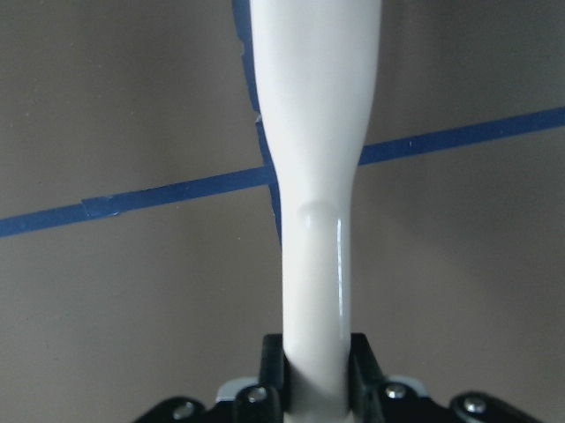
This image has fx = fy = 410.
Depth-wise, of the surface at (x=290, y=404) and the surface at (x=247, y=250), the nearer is the surface at (x=290, y=404).
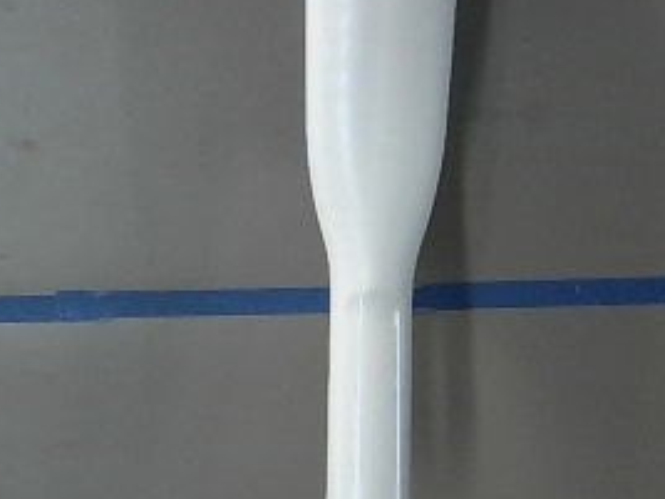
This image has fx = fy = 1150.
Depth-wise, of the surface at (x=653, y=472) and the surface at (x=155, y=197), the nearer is the surface at (x=155, y=197).
